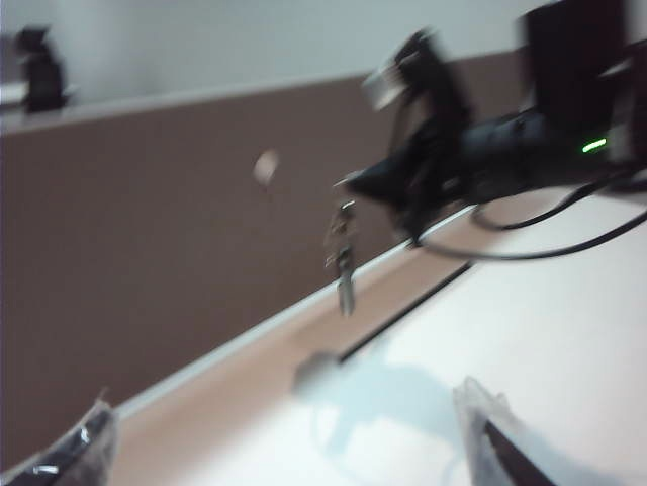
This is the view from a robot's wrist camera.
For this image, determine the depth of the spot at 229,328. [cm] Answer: 62.0 cm
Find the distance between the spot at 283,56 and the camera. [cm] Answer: 186.2 cm
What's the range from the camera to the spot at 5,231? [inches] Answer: 15.4 in
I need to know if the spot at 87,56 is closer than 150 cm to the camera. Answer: no
